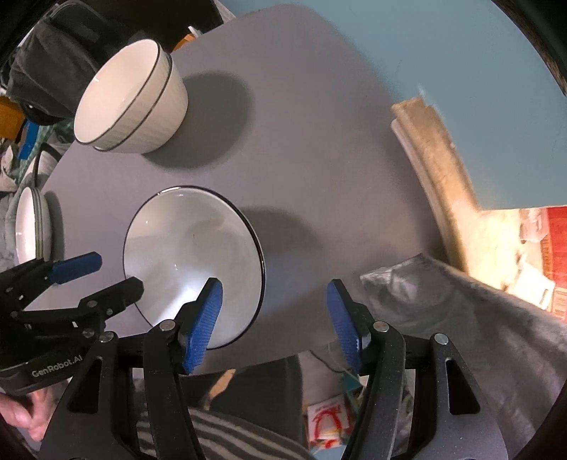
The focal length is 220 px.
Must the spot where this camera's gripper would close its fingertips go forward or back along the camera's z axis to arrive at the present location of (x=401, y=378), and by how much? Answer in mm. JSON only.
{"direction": "back", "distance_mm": 83}

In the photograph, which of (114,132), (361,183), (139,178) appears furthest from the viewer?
(139,178)

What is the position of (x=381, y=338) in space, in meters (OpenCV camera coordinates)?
(0.040, 0.041, 0.066)

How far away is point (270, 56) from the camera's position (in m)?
0.175

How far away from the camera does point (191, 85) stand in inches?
7.37

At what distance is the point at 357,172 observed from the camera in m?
0.167

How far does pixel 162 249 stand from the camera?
5.47 inches

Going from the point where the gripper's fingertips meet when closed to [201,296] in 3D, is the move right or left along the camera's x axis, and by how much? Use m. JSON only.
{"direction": "left", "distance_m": 0.036}

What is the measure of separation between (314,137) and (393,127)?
0.229ft

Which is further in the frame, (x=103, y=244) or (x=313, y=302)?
(x=103, y=244)

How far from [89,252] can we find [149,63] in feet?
0.781

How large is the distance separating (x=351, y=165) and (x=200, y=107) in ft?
0.511

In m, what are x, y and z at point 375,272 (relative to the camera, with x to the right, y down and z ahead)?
(0.074, 0.033, 0.146)

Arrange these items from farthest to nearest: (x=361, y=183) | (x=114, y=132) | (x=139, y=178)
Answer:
(x=139, y=178) → (x=361, y=183) → (x=114, y=132)

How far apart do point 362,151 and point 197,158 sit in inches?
5.77

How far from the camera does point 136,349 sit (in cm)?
6.2

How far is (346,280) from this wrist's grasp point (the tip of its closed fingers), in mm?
70

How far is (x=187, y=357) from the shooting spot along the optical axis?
0.064 metres

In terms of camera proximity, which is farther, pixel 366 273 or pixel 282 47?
pixel 282 47

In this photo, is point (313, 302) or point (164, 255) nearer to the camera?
point (164, 255)

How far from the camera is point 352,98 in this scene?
165 mm

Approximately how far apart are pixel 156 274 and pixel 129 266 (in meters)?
0.023

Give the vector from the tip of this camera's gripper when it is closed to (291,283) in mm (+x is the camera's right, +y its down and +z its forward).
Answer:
(13, 8, 45)

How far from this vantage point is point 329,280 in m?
0.170

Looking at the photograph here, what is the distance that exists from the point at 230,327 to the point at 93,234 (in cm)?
22.7

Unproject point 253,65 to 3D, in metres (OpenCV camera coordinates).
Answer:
(-0.021, -0.167, 0.177)

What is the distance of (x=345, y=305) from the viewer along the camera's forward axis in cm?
8.9
